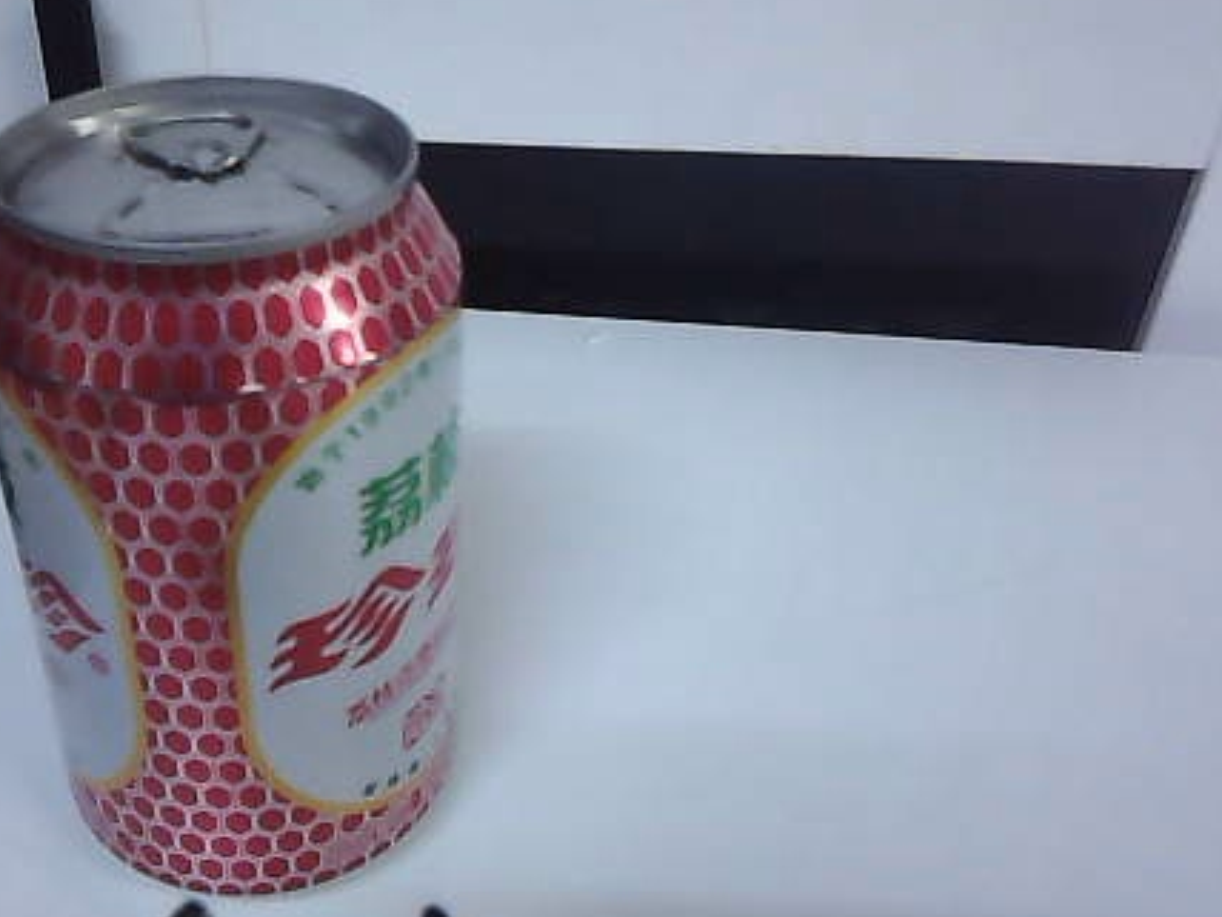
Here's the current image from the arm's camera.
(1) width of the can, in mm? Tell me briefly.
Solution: Roughly 60 millimeters.
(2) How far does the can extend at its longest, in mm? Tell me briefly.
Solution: 123 millimeters, roughly.
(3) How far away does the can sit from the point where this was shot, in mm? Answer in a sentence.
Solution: The camera is 155 millimeters from the can.
